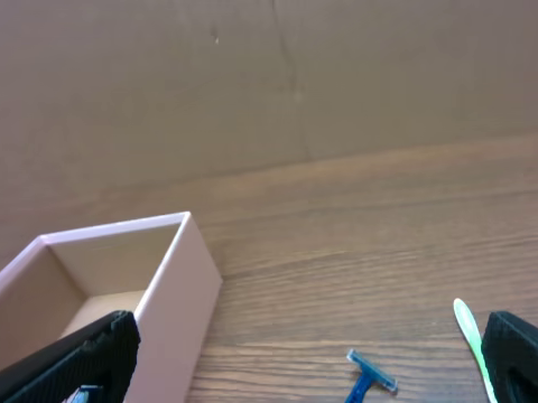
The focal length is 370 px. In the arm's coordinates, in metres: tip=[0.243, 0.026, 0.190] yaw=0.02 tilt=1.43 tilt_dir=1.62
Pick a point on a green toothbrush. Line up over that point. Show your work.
Green toothbrush: pixel (463, 315)
Where the gripper would land: below the picture
Error right in the picture ≈ 0.099 m
Error up in the picture ≈ 0.156 m
Picture right, in the arm's axes = (cos(yaw), sin(yaw)) = (cos(0.02), sin(0.02)) = (1.000, 0.020)
Picture up, in the arm's axes = (-sin(yaw), cos(yaw)) = (-0.020, 1.000)
Move = error right × picture right + error up × picture up = 0.099 × (1.000, 0.020) + 0.156 × (-0.020, 1.000) = (0.096, 0.158) m
New position = tip + move = (0.243, 0.026) + (0.096, 0.158) = (0.339, 0.184) m
Distance to move = √(0.096² + 0.158²) = 0.185 m
Lined up before moving (within 0.02 m)? 0.185 ≥ 0.02, so no
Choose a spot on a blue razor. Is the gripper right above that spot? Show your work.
Blue razor: pixel (371, 376)
Where the gripper would land: below the picture
Error right in the picture ≈ 0.011 m
Error up in the picture ≈ 0.108 m
Picture right, in the arm's axes = (cos(yaw), sin(yaw)) = (cos(0.02), sin(0.02)) = (1.000, 0.020)
Picture up, in the arm's axes = (-sin(yaw), cos(yaw)) = (-0.020, 1.000)
Move = error right × picture right + error up × picture up = 0.011 × (1.000, 0.020) + 0.108 × (-0.020, 1.000) = (0.009, 0.108) m
New position = tip + move = (0.243, 0.026) + (0.009, 0.108) = (0.252, 0.134) m
Distance to move = √(0.009² + 0.108²) = 0.108 m
Lined up (within 0.02 m)? 0.108 ≥ 0.02, so no
